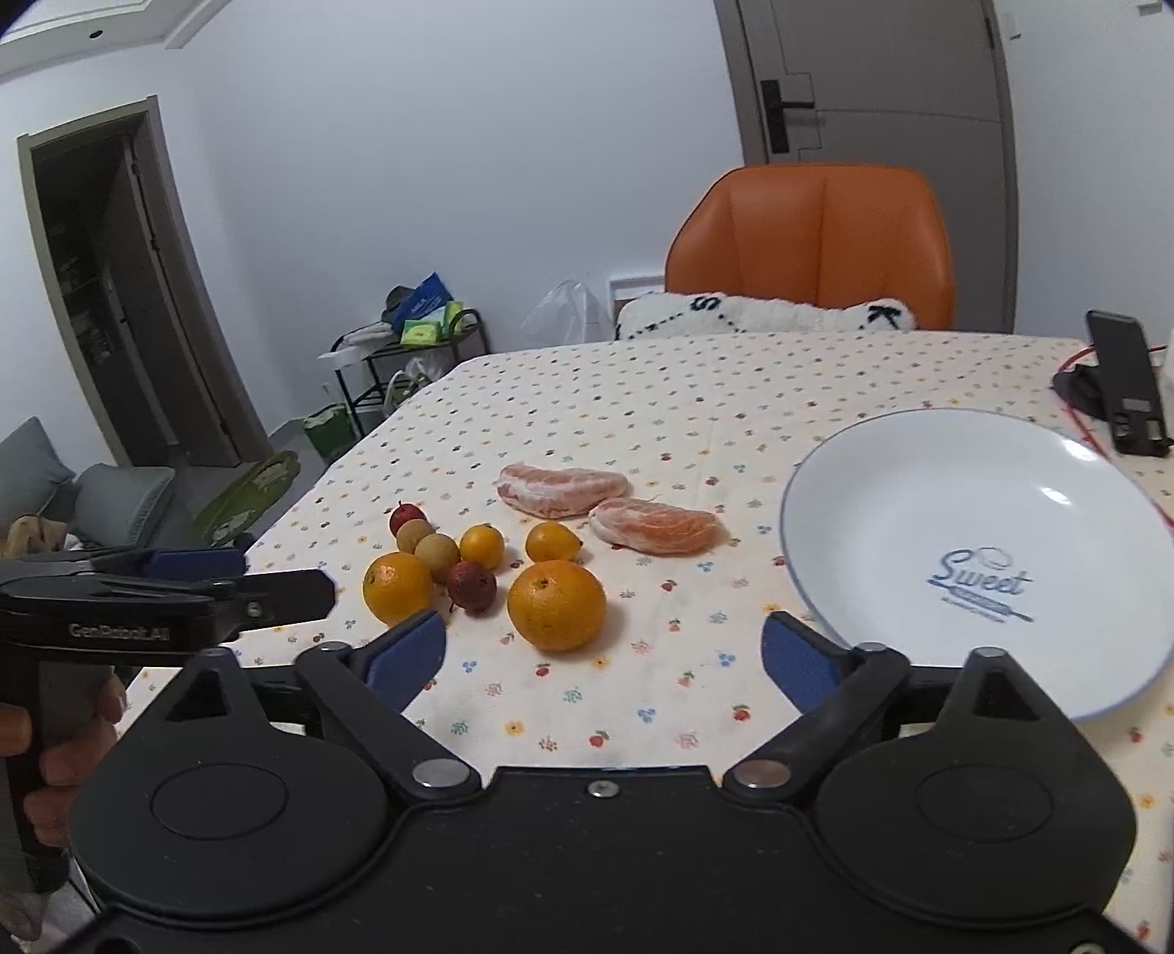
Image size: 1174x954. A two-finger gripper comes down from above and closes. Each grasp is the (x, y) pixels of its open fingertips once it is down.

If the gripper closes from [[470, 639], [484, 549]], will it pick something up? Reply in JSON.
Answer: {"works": false, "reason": "blocked"}

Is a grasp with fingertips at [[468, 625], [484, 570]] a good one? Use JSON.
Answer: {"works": true}

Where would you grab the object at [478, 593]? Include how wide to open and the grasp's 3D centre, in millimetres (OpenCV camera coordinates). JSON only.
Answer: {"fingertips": [[422, 602], [536, 586]], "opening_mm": 64, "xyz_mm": [-65, 56, 273]}

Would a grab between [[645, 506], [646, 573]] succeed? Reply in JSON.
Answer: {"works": true}

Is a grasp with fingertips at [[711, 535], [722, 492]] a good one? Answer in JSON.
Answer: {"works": false, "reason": "finger_hits_object"}

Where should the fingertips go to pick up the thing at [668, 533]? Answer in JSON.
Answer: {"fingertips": [[643, 582], [687, 504]]}

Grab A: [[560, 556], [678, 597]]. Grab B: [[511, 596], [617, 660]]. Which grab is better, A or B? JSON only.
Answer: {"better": "B", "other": "misses"}

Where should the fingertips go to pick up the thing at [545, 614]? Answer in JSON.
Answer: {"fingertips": [[519, 676], [617, 581]]}

